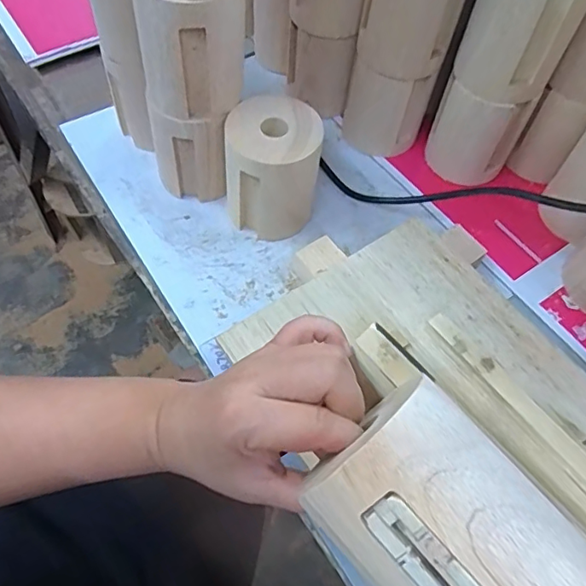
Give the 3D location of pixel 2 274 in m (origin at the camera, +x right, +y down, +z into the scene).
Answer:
(-0.701, -0.045, 1.268)

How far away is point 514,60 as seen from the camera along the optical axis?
0.429 meters

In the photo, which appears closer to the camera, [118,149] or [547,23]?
[547,23]

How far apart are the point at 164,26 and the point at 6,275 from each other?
1.094 metres

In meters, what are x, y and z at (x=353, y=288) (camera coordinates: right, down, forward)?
(0.049, -0.004, 0.437)

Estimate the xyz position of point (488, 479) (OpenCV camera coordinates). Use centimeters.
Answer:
(7.5, 7.2, 21.1)

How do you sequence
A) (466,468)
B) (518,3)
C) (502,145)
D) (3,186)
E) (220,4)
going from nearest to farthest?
(466,468)
(220,4)
(518,3)
(502,145)
(3,186)

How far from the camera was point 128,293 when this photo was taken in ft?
4.086

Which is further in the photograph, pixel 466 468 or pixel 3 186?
pixel 3 186

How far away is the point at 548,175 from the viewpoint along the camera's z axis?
0.537 m

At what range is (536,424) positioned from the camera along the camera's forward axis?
0.387 metres

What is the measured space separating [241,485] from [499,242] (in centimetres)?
35.3

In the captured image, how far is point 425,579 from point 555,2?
39.4cm

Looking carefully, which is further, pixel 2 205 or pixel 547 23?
pixel 2 205

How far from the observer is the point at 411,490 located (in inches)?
8.07

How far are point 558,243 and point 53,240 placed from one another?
1159 millimetres

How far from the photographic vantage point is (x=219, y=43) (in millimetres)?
382

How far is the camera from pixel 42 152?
3.357 feet

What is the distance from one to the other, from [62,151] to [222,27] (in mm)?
297

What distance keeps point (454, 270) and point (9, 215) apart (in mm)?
1248

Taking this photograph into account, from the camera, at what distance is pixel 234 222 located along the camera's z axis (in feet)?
1.623

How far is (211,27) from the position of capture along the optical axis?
368mm

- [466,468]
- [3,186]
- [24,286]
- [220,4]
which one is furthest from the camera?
[3,186]
